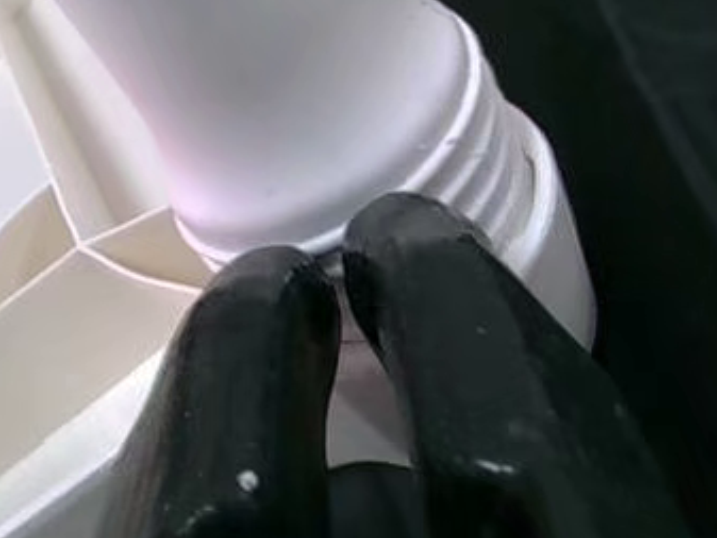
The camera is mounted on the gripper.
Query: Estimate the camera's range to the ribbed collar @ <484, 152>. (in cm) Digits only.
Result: 11.1
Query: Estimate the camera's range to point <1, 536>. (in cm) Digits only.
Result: 13.0
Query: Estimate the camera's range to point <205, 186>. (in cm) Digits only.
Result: 10.8
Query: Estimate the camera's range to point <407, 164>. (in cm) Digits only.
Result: 10.4
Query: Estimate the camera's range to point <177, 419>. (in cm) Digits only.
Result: 6.7
